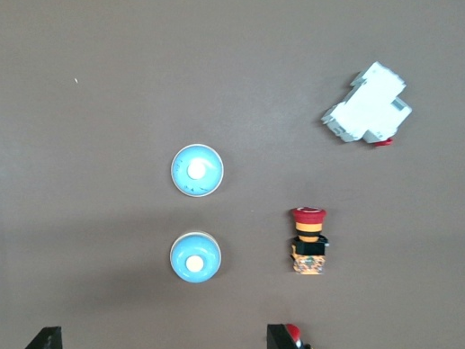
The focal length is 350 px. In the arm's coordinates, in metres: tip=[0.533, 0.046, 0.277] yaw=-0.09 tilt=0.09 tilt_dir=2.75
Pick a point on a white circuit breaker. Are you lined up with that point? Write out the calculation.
White circuit breaker: at (367, 104)
Where the gripper would land: (194, 234)
Error right in the picture ≈ 0.192 m
Error up in the picture ≈ 0.147 m
Picture right, in the arm's axes = (cos(yaw), sin(yaw)) = (cos(-0.09), sin(-0.09)) = (0.996, -0.090)
Picture up, in the arm's axes = (-sin(yaw), cos(yaw)) = (0.090, 0.996)
Move = error right × picture right + error up × picture up = 0.192 × (0.996, -0.090) + 0.147 × (0.090, 0.996) = (0.204, 0.129) m
New position = tip + move = (0.533, 0.046) + (0.204, 0.129) = (0.737, 0.175) m
Distance to move = √(0.204² + 0.129²) = 0.241 m
Lined up (within 0.02 m)? 0.241 ≥ 0.02, so no
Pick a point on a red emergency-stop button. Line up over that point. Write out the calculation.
Red emergency-stop button: at (308, 241)
Where the gripper would land: (194, 234)
Error right in the picture ≈ 0.134 m
Error up in the picture ≈ -0.007 m
Picture right, in the arm's axes = (cos(yaw), sin(yaw)) = (cos(-0.09), sin(-0.09)) = (0.996, -0.090)
Picture up, in the arm's axes = (-sin(yaw), cos(yaw)) = (0.090, 0.996)
Move = error right × picture right + error up × picture up = 0.134 × (0.996, -0.090) + (-0.007) × (0.090, 0.996) = (0.133, -0.019) m
New position = tip + move = (0.533, 0.046) + (0.133, -0.019) = (0.666, 0.027) m
Distance to move = √(0.133² + (-0.019)²) = 0.134 m
Lined up before the move (within 0.02 m)? 0.134 ≥ 0.02, so no
